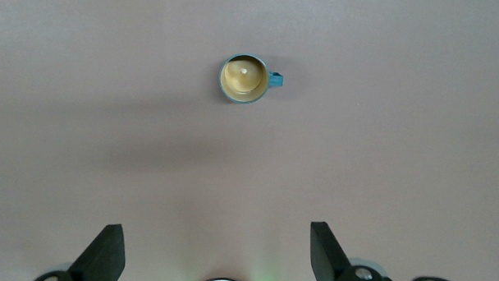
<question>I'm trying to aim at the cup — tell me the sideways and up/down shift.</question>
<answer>0.030 meters right, then 0.074 meters up</answer>
